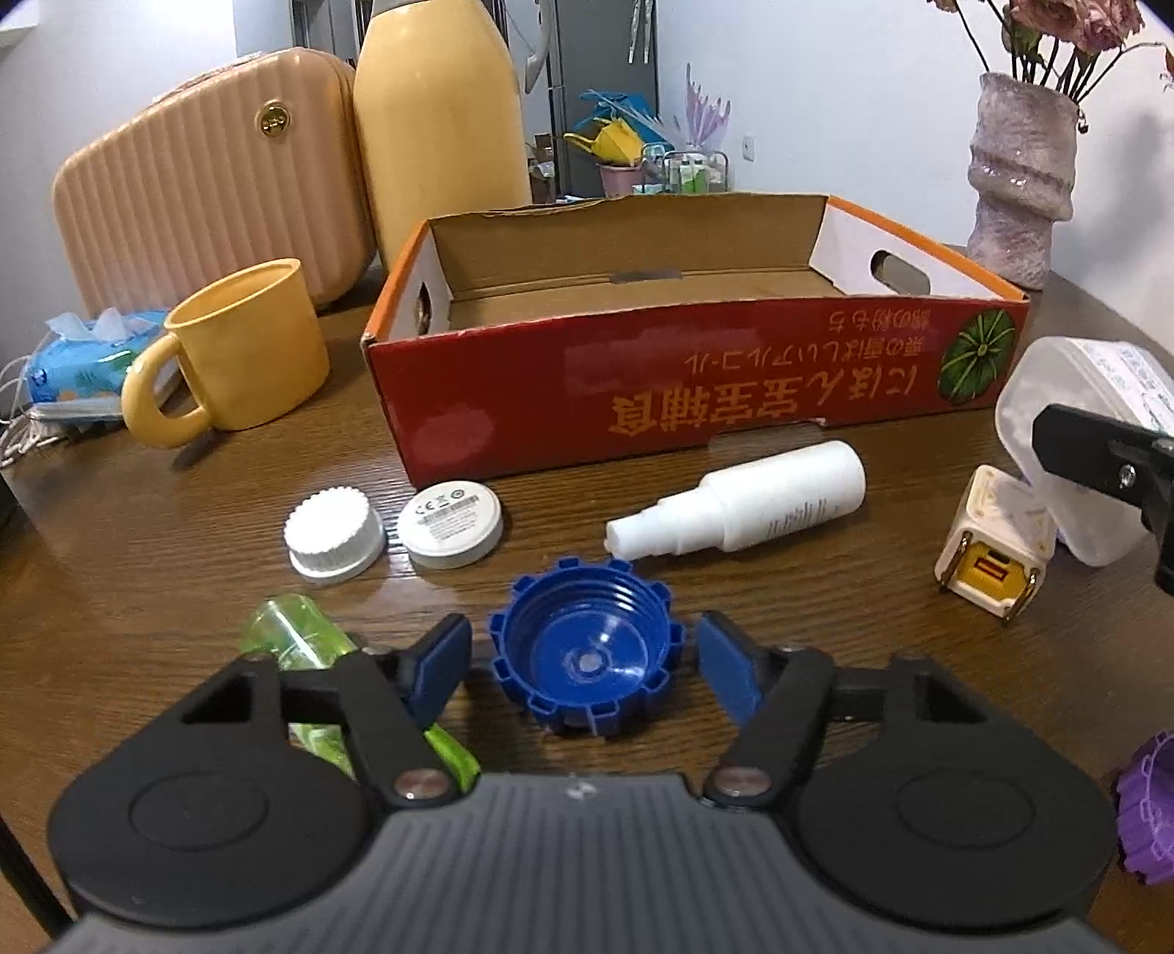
**Right or left: which direction should I push the charger plug located at x=990, y=565 to close its gap with the photo's centre line?**
left

**With a horizontal ruler's zero at the left edge of the photo, which has the smaller reading, the yellow mug located at x=235, y=352 or the yellow thermos located at x=439, y=124?**
the yellow mug

**Would a student be correct in claiming the camera is closer to the white disc located at x=451, y=523 than to the yellow thermos located at x=439, y=124?**
yes

